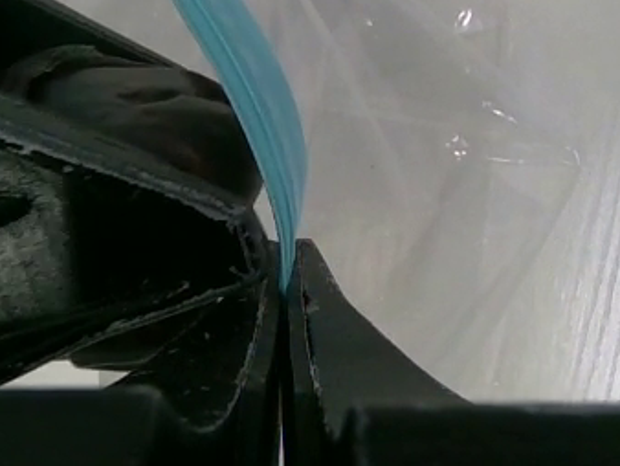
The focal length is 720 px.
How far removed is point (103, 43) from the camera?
14.0 cm

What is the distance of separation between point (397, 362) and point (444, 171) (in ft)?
0.497

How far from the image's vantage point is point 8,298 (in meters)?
0.102

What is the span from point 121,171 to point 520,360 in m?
0.174

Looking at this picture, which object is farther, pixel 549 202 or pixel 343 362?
pixel 549 202

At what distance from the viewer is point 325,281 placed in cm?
12.2

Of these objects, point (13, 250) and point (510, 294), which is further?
point (510, 294)

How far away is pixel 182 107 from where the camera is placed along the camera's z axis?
12.1 cm

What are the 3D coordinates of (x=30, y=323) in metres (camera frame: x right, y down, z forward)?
(-0.040, 0.013, 0.105)

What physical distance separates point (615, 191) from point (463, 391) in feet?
0.263

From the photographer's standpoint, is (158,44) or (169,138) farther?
(158,44)

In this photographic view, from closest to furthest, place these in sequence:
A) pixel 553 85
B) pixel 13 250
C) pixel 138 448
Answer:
pixel 138 448
pixel 13 250
pixel 553 85

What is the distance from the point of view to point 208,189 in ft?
0.346

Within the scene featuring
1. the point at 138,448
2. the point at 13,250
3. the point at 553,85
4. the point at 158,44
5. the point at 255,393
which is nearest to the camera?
the point at 138,448

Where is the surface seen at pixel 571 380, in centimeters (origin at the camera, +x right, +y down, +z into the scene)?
(8.2, 4.6, 23.2)

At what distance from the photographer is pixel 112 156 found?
0.096 m

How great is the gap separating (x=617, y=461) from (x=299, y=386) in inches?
1.99

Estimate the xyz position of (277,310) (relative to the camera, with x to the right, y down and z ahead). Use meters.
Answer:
(-0.005, 0.011, 0.107)

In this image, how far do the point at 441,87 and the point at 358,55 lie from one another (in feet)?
0.095

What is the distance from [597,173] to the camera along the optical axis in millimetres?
223

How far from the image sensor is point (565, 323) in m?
0.230

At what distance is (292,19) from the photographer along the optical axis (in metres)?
0.236
